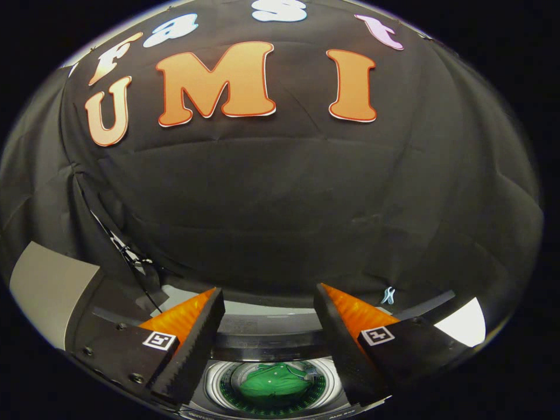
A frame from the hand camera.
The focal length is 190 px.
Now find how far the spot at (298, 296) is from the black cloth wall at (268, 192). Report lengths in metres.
Straight line: 0.743 metres.
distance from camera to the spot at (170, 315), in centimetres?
I'd say 8.8 centimetres.
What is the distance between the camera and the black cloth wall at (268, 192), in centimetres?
63.1 centimetres or so.
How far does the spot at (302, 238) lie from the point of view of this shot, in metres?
0.739 metres or so.
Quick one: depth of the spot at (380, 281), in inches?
36.8 inches, roughly.
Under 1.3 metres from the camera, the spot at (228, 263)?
yes
